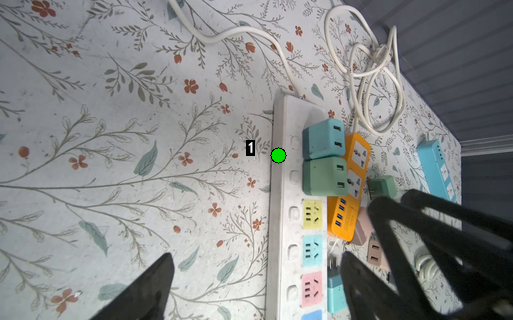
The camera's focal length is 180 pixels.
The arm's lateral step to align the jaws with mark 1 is 2.9 cm to the right.
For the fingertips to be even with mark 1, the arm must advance 14.5 cm.
